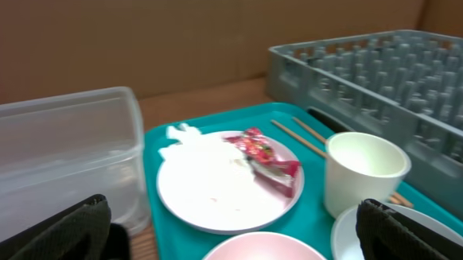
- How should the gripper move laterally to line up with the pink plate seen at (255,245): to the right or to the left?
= right
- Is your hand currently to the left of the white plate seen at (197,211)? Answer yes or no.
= no
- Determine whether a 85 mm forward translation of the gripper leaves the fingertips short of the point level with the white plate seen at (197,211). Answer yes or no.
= yes
